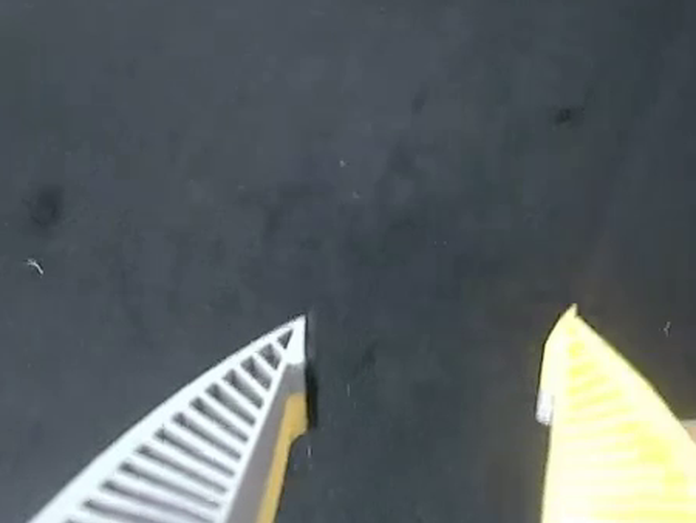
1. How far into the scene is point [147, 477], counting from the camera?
approx. 9.3 cm
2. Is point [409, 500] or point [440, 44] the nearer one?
point [409, 500]
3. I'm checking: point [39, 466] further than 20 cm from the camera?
yes
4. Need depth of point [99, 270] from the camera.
approx. 36.3 cm
